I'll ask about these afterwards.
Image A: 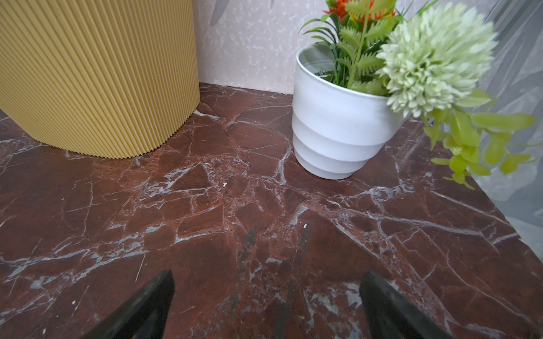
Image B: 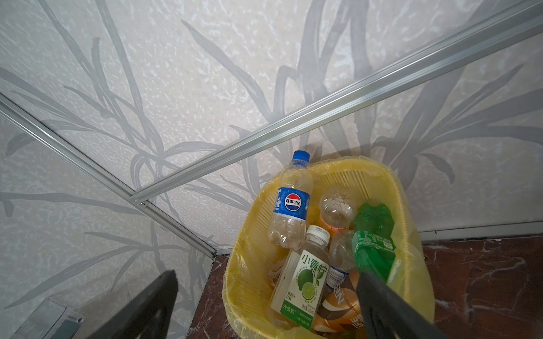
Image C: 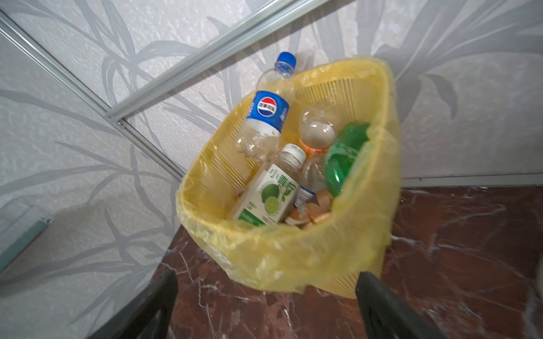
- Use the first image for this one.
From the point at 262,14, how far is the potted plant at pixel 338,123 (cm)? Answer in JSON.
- {"result_cm": 28.9}
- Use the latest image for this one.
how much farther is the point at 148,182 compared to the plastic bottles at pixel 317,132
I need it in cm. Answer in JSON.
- {"result_cm": 43.1}
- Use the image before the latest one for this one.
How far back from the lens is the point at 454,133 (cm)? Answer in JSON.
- {"result_cm": 30.4}
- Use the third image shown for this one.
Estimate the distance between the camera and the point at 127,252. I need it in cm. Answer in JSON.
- {"result_cm": 65.9}
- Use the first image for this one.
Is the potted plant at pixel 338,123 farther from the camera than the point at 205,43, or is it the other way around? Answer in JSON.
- {"result": "point at 205,43"}
